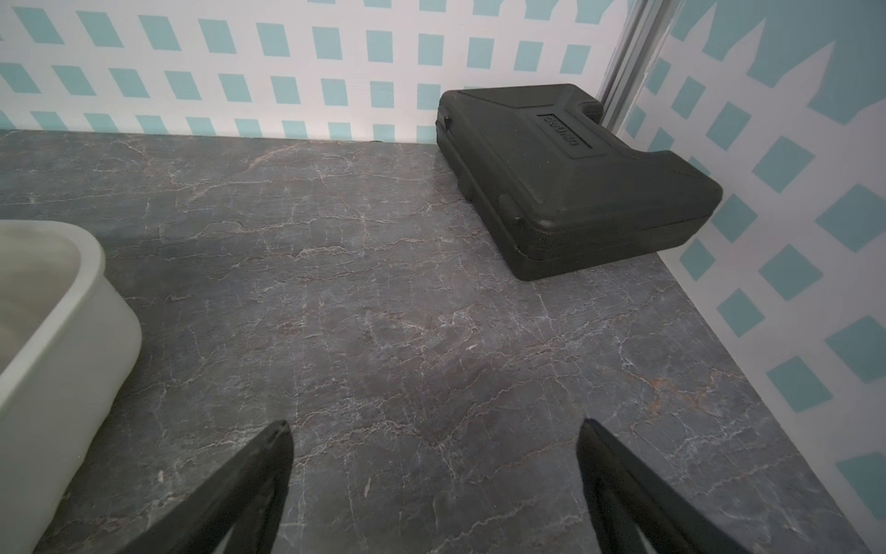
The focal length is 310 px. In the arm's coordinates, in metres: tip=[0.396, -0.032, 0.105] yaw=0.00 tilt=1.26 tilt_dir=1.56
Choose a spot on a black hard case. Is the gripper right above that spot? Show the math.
Black hard case: at (579, 202)
Going straight down, the gripper lands at: (426, 512)
Error right in the picture ≈ 0.105 m
Error up in the picture ≈ 0.164 m
Picture right, in the arm's axes = (cos(yaw), sin(yaw)) = (cos(0.00), sin(0.00)) = (1.000, 0.000)
Picture up, in the arm's axes = (-sin(yaw), cos(yaw)) = (0.000, 1.000)
Move = error right × picture right + error up × picture up = 0.105 × (1.000, 0.000) + 0.164 × (0.000, 1.000) = (0.105, 0.164) m
Target = tip + move = (0.396, -0.032) + (0.105, 0.164) = (0.501, 0.132) m
Distance to move = √(0.105² + 0.164²) = 0.195 m
Lined up (within 0.02 m)? 0.195 ≥ 0.02, so no
